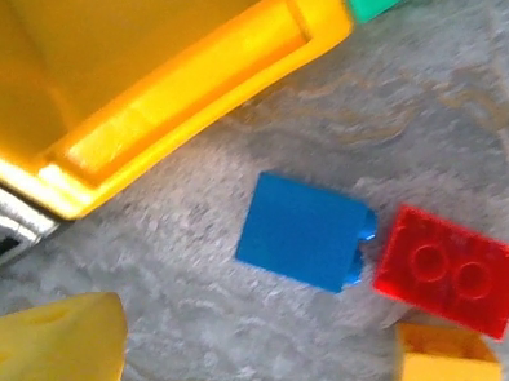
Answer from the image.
Working right-to-left across the frame, which of the red brick near (x=452, y=269) and the blue brick near (x=305, y=230) gets handled last, the blue brick near (x=305, y=230) or the red brick near (x=452, y=269)?
the blue brick

Measuring sideways from the yellow bin near (x=88, y=10), which edge of the frame, left or right, could a ruler reach only in the longest distance?
right

To give the red brick near (x=452, y=269) more sideways clearance from the blue brick near (x=305, y=230), which way should the red brick near (x=452, y=269) be slid in the image, right or left?
right

Measuring x from the photo's centre, increasing to the right, is the yellow bin near (x=88, y=10)'s horizontal error negative or positive?
negative

